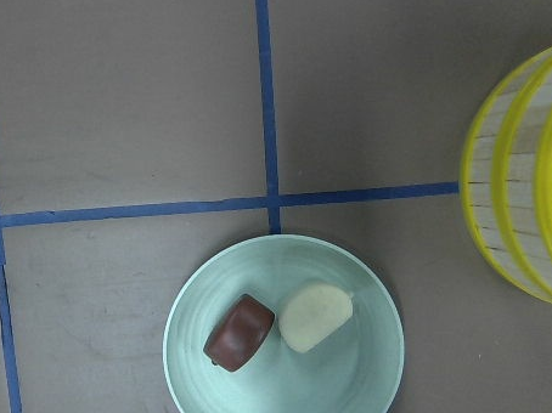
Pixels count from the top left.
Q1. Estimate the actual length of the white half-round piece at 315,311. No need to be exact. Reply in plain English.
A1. Around 59 mm long.

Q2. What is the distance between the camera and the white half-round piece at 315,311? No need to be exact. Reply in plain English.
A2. It's roughly 441 mm from the lens.

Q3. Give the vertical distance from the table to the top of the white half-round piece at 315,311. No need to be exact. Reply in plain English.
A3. Its top is 44 mm up.

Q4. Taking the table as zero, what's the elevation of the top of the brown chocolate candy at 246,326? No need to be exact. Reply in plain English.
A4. It reaches 40 mm.

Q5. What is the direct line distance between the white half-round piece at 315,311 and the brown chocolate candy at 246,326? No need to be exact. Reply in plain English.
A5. roughly 56 mm

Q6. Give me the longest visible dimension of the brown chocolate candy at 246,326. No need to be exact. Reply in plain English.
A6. Around 60 mm, longest side.

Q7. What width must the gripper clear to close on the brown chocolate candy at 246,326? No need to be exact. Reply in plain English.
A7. My estimate is 36 mm.

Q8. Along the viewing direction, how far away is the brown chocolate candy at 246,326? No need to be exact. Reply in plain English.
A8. Maybe 451 mm.

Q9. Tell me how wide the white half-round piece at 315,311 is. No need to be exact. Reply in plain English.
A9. 42 mm, roughly.

